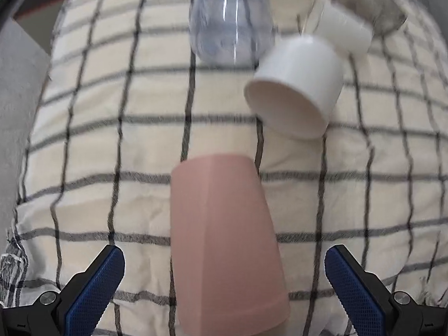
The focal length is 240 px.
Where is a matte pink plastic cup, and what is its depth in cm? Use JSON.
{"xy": [230, 289], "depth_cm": 12.7}
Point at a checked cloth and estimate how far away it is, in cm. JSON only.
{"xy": [388, 185], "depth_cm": 20.0}
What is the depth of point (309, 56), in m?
0.15
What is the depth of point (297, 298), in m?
0.18
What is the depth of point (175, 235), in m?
0.15
